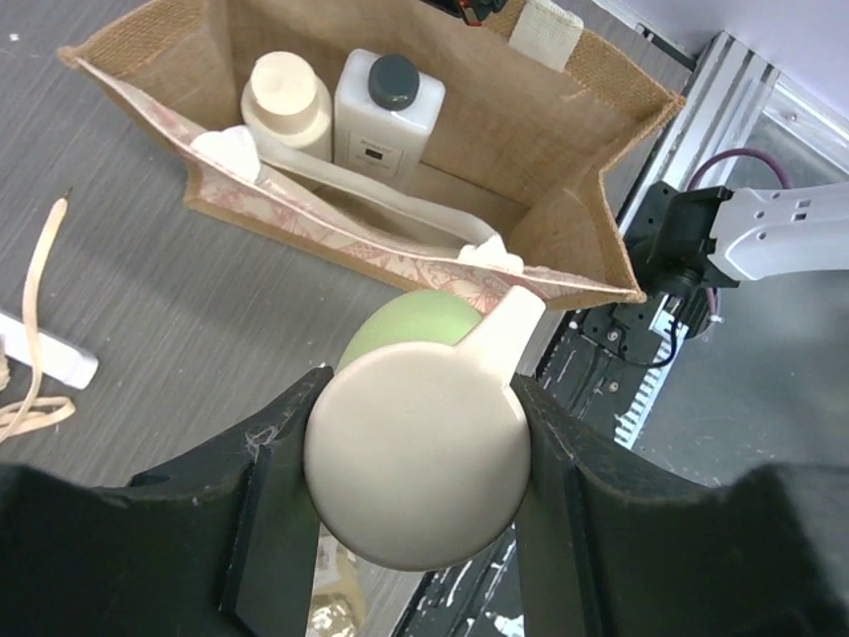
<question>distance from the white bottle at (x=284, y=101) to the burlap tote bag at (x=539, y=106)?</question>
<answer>I get 18.0 centimetres.</answer>
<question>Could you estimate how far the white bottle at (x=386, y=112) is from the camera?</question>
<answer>Around 37.0 centimetres.</answer>
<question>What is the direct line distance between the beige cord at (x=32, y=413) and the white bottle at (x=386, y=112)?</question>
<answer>It comes to 40.5 centimetres.</answer>
